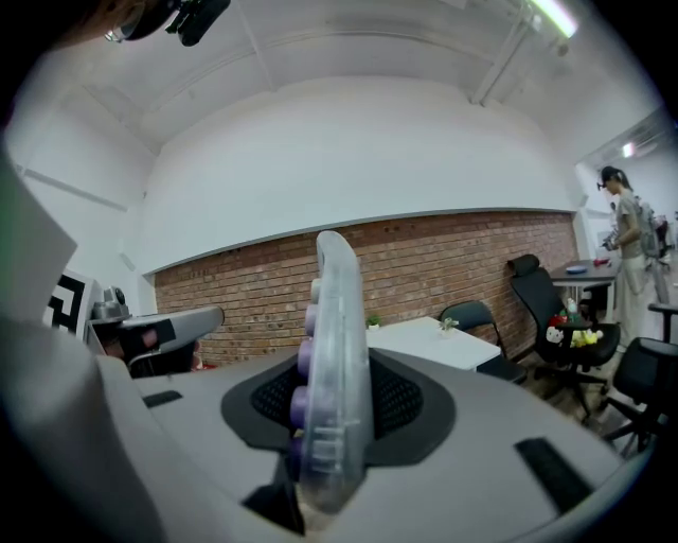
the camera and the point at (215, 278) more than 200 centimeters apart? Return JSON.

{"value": false}

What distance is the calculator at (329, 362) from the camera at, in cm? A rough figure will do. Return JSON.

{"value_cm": 7}

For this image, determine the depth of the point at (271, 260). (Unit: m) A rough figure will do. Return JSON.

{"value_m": 1.04}

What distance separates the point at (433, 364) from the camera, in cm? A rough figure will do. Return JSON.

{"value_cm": 7}

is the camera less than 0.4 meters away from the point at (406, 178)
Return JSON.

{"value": false}

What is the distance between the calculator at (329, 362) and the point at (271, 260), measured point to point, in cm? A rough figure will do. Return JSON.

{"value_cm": 108}

